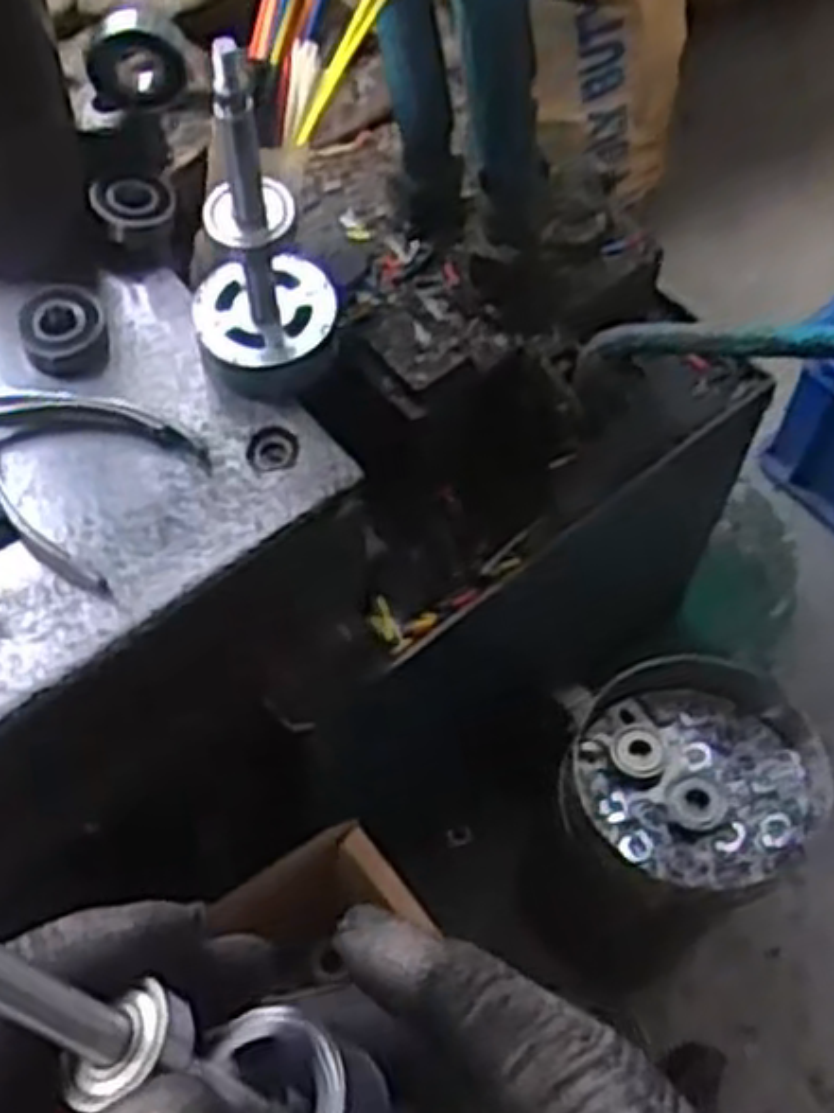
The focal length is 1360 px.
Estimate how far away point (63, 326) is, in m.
0.52
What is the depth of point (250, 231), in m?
0.45
